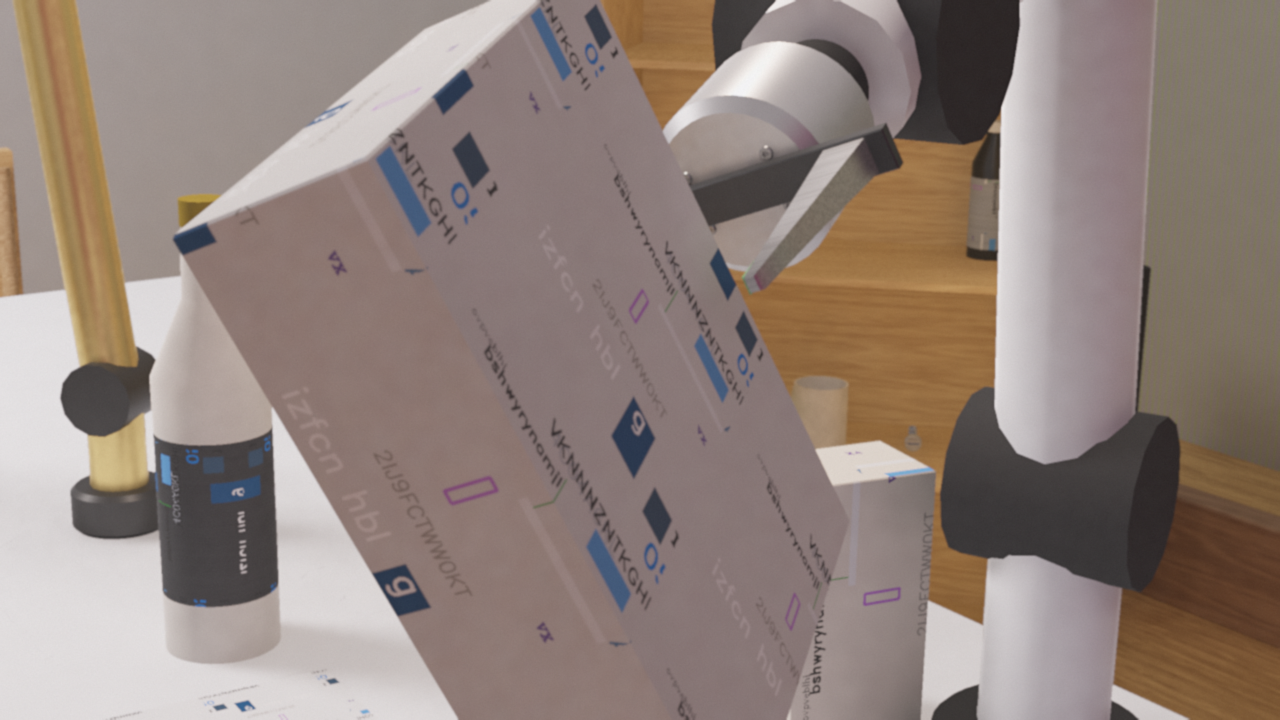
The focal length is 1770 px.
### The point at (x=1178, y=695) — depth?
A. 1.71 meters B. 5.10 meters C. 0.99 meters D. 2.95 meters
D

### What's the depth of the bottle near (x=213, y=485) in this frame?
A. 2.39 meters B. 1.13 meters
B

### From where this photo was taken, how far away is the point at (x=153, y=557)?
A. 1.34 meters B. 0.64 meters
A

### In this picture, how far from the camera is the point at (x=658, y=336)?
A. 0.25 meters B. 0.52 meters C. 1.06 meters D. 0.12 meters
B

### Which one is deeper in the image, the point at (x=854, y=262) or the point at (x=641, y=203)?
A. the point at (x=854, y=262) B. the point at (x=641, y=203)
A

